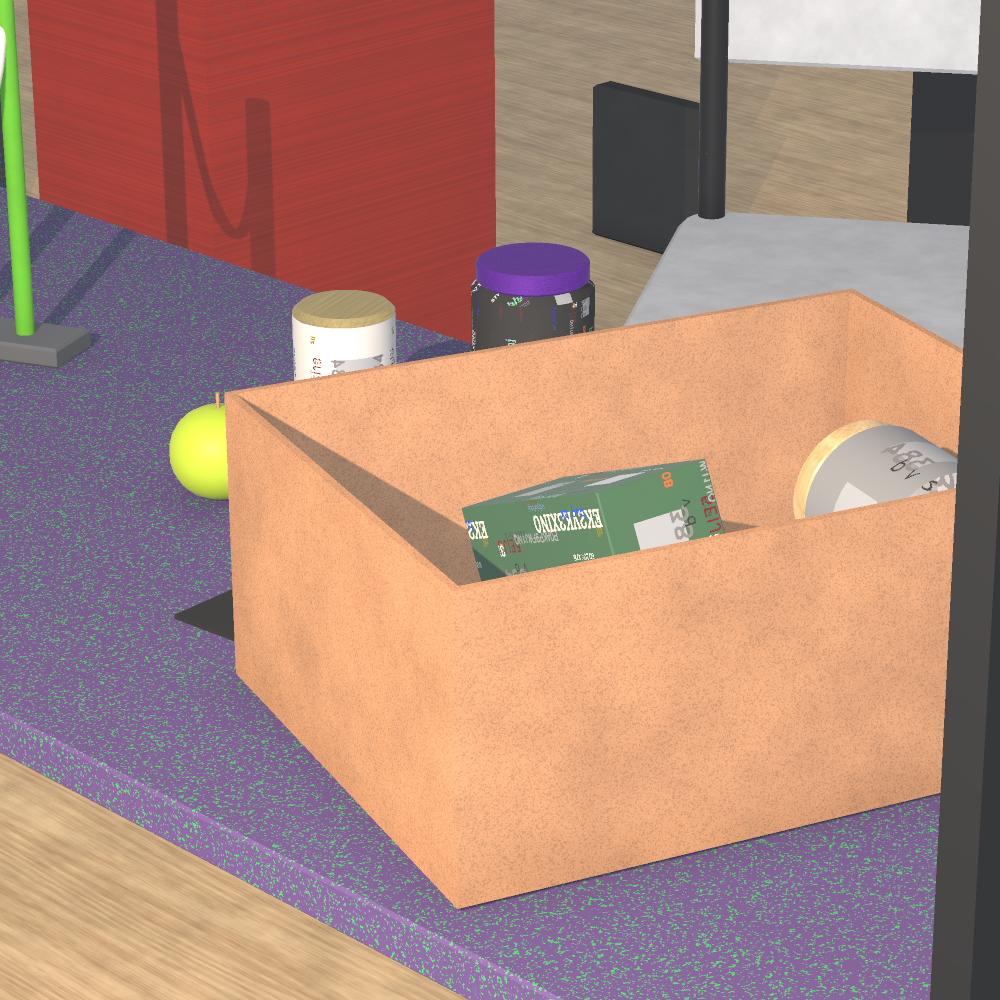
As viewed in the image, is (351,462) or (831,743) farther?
(351,462)

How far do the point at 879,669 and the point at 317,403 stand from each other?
35.7 cm

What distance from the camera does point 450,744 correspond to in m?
1.548

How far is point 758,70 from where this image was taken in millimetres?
5640

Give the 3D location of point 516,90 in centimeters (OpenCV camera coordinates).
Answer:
(2.8, -70.3, 552.6)

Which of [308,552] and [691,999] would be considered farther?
[308,552]

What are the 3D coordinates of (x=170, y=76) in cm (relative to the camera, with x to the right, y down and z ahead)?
(-31.0, -39.9, 303.1)

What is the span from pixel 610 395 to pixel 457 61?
4.622ft

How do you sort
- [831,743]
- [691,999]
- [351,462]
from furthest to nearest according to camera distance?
[351,462]
[831,743]
[691,999]

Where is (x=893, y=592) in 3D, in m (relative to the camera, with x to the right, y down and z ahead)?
(0.199, 0.047, 1.627)

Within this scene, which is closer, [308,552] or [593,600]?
[593,600]

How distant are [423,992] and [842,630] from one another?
123.3 centimetres

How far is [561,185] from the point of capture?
500.2 cm

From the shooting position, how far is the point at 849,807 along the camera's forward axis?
1.663 meters

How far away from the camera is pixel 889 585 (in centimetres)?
162.4

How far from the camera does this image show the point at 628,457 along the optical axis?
1.887m

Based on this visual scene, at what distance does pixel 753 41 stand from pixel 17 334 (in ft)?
3.725

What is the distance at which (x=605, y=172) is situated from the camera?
4710mm

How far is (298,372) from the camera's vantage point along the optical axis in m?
2.058

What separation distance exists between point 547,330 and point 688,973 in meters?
0.737

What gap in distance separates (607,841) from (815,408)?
0.423 m

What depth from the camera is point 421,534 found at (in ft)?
6.048

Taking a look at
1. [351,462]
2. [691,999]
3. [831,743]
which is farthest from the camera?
[351,462]
